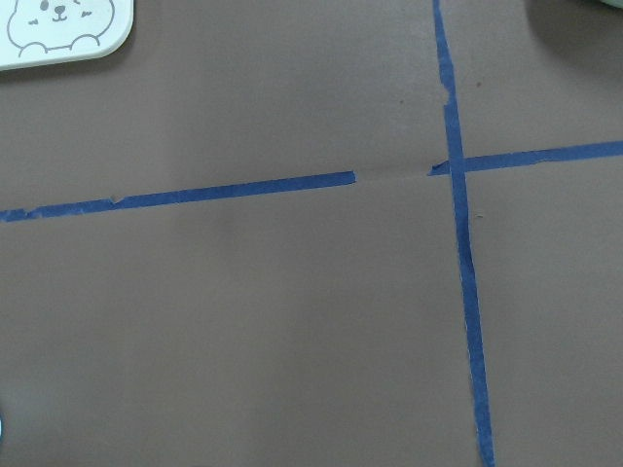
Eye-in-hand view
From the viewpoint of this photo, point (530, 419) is 29.8 cm away.
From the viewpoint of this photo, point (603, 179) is 30.4 cm away.
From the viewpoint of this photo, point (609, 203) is 30.2 cm away.
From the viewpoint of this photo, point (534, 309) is 30.3 cm away.
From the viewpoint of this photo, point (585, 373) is 29.5 cm away.
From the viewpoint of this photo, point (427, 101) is 32.8 cm away.
